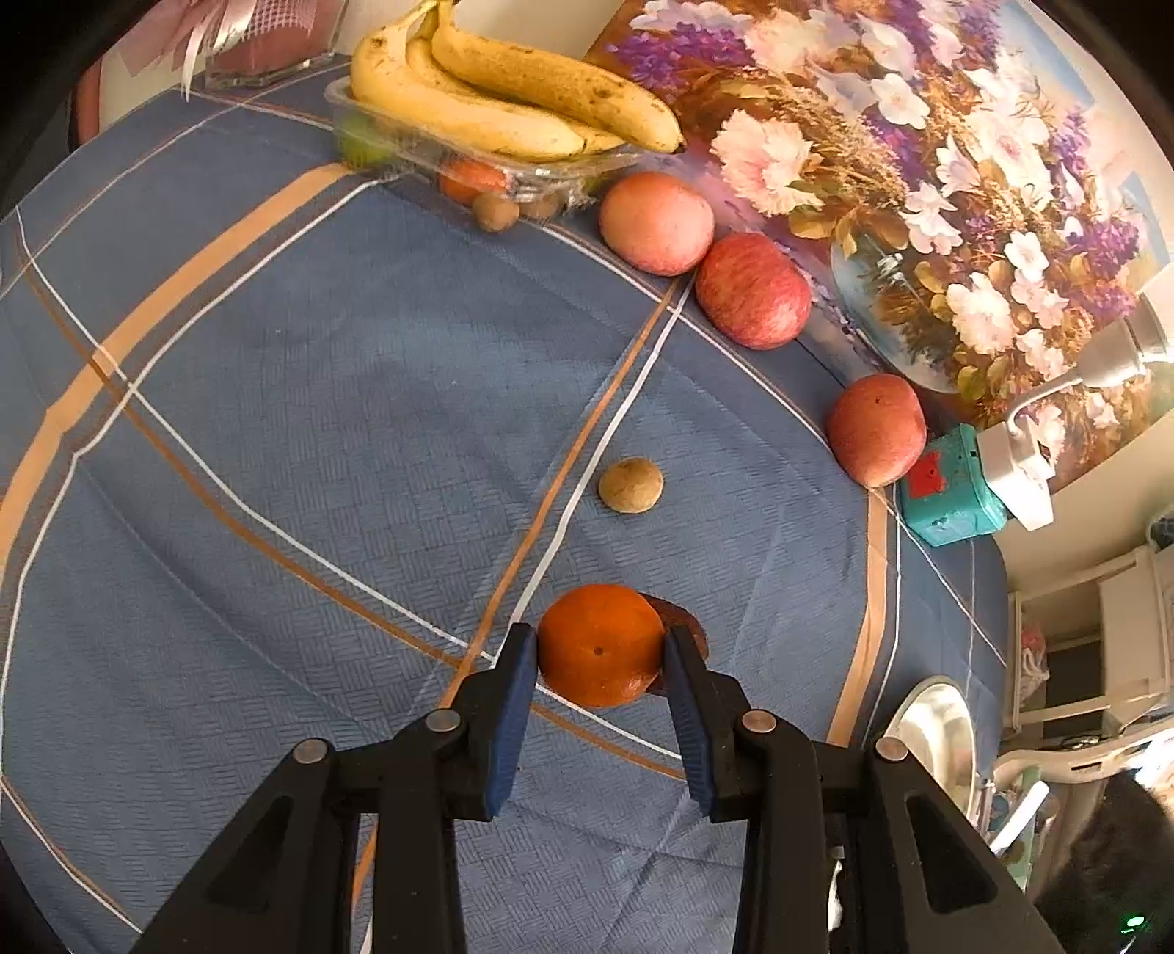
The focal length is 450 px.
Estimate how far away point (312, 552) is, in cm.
13.5
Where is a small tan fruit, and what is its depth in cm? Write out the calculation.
Position in the image: (629, 485)
Opposite edges: (598, 485), (663, 485)
Apparent span = 663 − 598 = 65 px
True span ≈ 2.7 cm
Depth = focal length × true span ÷ apparent span = 450 × 2.7 ÷ 65 = 18.7 cm
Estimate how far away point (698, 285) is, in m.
0.257
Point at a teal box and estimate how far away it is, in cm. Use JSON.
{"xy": [947, 501], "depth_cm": 27.8}
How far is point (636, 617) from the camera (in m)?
0.117
